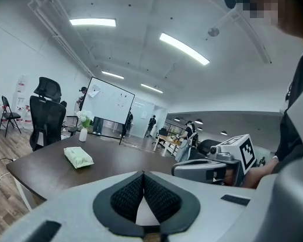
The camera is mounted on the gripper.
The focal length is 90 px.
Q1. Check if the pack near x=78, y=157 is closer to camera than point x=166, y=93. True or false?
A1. true

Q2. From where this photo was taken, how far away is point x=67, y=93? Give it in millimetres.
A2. roughly 3102 millimetres

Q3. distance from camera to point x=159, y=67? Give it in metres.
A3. roughly 4.080 metres

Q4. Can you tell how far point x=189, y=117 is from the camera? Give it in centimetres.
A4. roughly 551.2 centimetres

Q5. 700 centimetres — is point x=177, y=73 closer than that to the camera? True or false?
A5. true

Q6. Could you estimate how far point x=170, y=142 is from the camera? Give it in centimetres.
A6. roughly 269.5 centimetres

